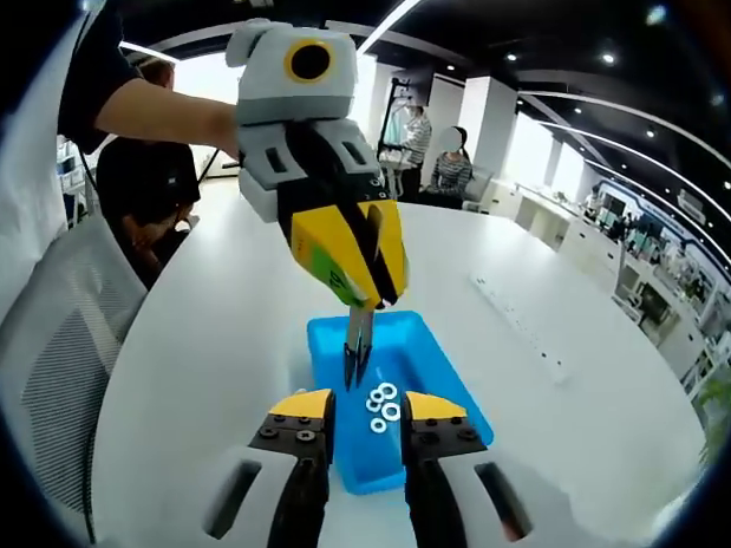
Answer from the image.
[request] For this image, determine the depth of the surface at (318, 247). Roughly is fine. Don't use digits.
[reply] ten centimetres
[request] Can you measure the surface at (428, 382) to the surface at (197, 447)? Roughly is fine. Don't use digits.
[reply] twenty-four centimetres
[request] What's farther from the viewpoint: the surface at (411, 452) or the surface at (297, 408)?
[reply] the surface at (297, 408)
